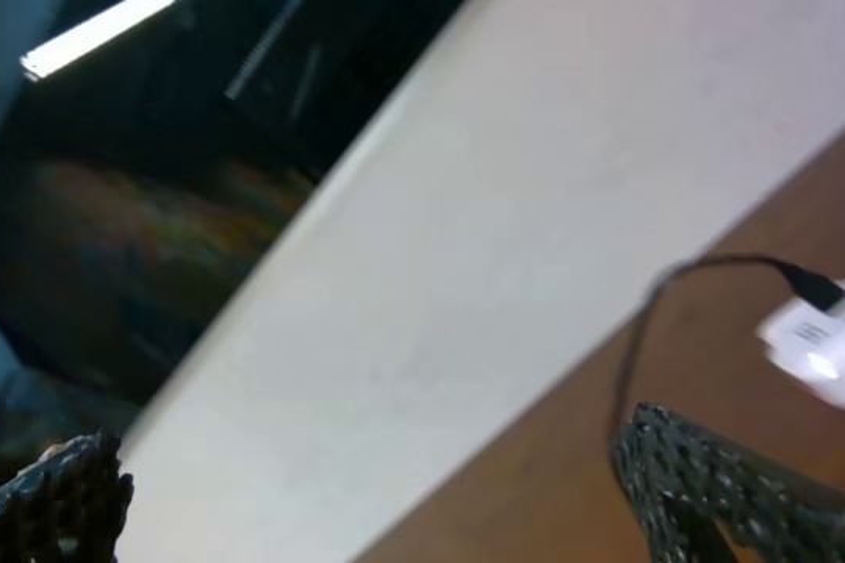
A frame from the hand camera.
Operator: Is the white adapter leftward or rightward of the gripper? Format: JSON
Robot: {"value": "right"}
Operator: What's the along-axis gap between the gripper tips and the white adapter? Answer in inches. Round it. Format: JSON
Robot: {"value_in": 7}
